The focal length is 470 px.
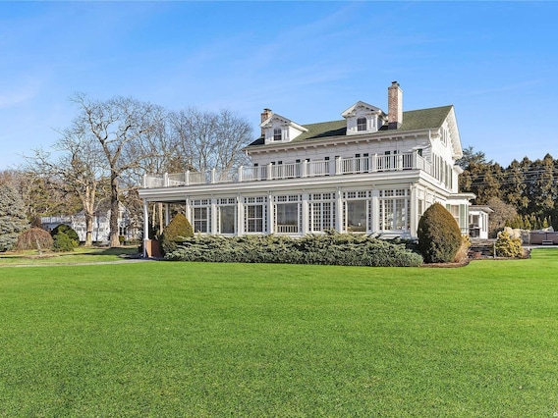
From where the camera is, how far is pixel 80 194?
139 ft

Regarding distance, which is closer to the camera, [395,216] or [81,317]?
[81,317]

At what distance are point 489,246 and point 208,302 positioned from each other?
19.5 metres

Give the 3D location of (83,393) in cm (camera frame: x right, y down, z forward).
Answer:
(-193, 184, 464)

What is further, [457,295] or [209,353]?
[457,295]

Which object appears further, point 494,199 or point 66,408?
point 494,199

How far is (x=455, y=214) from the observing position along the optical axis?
98.5ft

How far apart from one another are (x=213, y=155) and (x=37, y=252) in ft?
76.9

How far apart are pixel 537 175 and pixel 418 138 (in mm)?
35521

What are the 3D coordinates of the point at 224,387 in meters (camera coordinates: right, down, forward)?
(-0.56, 1.83, 4.81)

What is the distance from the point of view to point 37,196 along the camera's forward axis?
4756cm

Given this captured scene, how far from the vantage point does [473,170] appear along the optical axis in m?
55.5

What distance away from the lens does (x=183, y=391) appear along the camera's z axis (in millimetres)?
4662

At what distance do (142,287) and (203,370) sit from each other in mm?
7985

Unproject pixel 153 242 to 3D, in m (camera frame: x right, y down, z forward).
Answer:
(-7.50, 2.03, 28.08)

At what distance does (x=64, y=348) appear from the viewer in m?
6.32

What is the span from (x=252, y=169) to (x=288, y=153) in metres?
4.99

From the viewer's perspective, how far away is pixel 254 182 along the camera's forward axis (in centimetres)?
2477

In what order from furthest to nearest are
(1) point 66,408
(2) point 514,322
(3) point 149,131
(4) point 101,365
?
(3) point 149,131
(2) point 514,322
(4) point 101,365
(1) point 66,408

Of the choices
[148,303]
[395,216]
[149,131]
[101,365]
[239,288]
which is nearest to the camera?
[101,365]

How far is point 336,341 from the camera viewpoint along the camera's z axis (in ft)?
21.5

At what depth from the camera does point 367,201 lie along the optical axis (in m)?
22.4

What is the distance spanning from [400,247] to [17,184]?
52.2m
